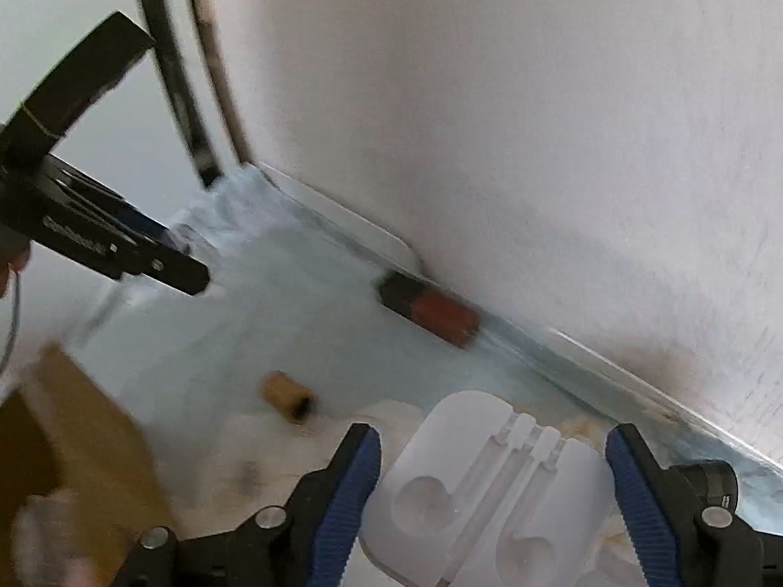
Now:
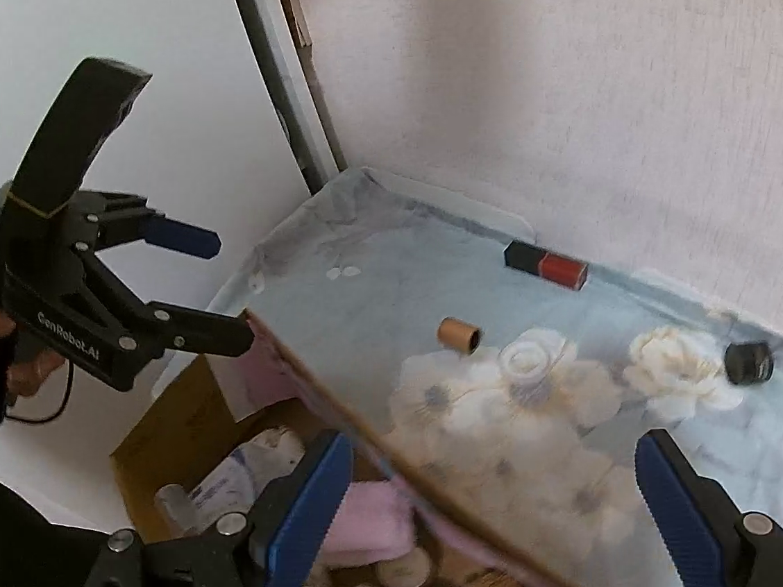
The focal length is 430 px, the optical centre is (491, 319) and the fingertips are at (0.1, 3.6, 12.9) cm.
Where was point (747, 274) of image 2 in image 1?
[715, 360]
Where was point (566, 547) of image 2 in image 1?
out of view
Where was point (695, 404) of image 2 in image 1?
[599, 550]
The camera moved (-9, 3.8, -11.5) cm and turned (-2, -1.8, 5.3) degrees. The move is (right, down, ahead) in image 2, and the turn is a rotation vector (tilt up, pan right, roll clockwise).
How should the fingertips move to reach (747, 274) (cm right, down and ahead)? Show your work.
In image 1: (715, 360)
Lens distortion: too large to triangulate
Depth by eye ≈ 28.6 cm
Right of the camera ≈ 19.7 cm
Down from the camera ≈ -3.5 cm
Offset = (right, down, depth) - fingertips = (19.7, -3.5, 28.6) - (0.1, 3.6, 12.9) = (19.6, -7.1, 15.7) cm
Is that point where the fingertips would close? no
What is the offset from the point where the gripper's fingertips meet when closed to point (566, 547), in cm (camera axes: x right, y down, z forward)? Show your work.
In image 1: out of view, so can't triangulate
Depth by eye ≈ 25.4 cm
Right of the camera ≈ 5.0 cm
Down from the camera ≈ 15.2 cm
Offset = (right, down, depth) - fingertips = (5.0, 15.2, 25.4) - (0.1, 3.6, 12.9) = (4.9, 11.6, 12.5) cm
Is that point where the fingertips would close? no
